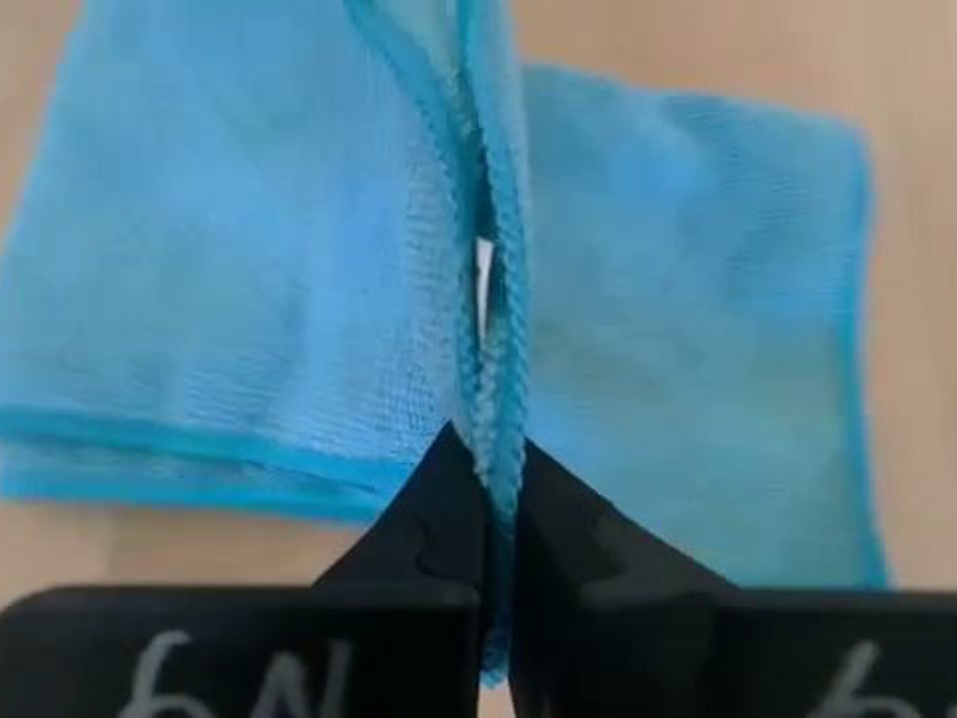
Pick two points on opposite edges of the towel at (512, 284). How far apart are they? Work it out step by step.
Physical size ≈ 24.6 cm
Opposite edges: (14, 217), (856, 331)
Size in the image = √((856 − 14)² + (331 − 217)²) = 850 px
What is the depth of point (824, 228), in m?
0.20
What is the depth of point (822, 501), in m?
0.18
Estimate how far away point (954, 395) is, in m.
0.20
